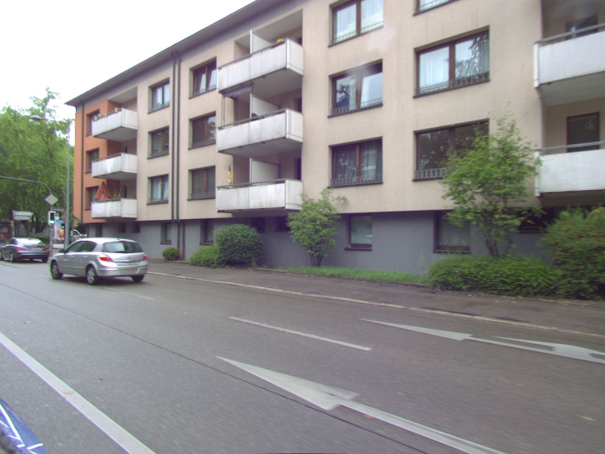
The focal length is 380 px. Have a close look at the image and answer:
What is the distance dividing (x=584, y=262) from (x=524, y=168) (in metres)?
2.51

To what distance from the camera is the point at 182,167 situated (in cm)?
2112

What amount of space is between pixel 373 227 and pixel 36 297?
34.7 ft

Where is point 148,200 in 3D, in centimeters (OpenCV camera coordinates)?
(-959, -160, 2349)

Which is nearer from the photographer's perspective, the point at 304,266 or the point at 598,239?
the point at 598,239

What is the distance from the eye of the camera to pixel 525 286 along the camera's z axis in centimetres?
927

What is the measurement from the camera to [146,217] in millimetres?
23430

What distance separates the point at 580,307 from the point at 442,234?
5.03 meters

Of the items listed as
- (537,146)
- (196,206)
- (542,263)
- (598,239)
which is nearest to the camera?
(598,239)

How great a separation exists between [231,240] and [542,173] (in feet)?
38.2

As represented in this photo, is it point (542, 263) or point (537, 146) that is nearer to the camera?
point (542, 263)

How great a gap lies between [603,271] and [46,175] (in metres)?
49.7

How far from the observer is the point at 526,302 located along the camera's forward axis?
9.04m

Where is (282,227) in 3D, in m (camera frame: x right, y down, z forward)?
(-0.93, 0.03, 17.32)

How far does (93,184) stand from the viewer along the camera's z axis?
2825cm

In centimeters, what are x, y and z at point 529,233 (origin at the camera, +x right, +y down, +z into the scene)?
(657, 18, 1091)

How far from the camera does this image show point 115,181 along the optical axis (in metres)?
27.1

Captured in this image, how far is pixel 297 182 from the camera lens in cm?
1536

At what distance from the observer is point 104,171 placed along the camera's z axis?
81.7 feet

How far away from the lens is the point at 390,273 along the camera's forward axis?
1226cm

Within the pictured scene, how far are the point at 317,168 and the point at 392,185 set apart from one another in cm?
341

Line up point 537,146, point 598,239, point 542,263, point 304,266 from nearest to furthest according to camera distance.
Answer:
point 598,239 < point 542,263 < point 537,146 < point 304,266

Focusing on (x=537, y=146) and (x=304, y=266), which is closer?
(x=537, y=146)
